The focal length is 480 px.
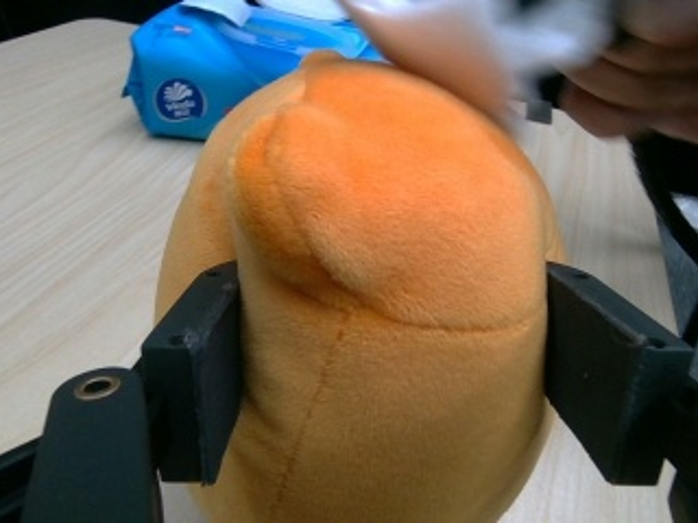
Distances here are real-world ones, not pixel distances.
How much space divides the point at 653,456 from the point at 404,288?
0.149 ft

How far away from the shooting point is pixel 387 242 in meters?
0.07

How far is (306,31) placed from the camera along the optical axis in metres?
0.34

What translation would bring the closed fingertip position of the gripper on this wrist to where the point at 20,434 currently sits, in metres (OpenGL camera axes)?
(-0.129, -0.056, -0.058)

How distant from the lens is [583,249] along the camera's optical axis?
0.896 ft

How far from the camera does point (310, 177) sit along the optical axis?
0.227 ft

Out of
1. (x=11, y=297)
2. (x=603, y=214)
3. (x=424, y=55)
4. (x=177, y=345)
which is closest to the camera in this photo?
(x=177, y=345)

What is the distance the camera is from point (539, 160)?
13.77 inches

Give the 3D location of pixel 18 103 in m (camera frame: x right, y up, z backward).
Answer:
(-0.260, 0.124, -0.369)

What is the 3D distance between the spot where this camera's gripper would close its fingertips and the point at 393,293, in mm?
42

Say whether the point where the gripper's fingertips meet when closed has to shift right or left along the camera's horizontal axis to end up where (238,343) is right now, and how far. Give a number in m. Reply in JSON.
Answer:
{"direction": "left", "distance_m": 0.029}

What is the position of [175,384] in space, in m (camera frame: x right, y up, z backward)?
(-0.024, -0.017, -0.066)

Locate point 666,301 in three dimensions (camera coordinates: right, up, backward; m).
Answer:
(0.166, -0.021, -0.245)

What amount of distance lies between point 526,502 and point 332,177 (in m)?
0.15

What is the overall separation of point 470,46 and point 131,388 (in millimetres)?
87

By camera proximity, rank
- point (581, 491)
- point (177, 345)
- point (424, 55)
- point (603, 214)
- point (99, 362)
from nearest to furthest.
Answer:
point (177, 345) < point (424, 55) < point (581, 491) < point (99, 362) < point (603, 214)

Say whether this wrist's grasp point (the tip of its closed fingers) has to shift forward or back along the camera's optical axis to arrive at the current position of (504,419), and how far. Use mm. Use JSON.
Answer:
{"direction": "back", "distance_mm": 33}

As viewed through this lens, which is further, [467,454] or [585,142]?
[585,142]

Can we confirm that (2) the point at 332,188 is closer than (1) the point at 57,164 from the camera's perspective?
Yes

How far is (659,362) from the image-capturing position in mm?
67

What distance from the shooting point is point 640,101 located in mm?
172

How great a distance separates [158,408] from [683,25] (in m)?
0.16

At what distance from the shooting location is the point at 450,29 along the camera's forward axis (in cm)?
9.3

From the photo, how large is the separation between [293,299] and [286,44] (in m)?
0.29

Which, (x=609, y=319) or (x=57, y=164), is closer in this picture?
(x=609, y=319)

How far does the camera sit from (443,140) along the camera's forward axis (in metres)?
0.08

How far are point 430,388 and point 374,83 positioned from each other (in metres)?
0.05
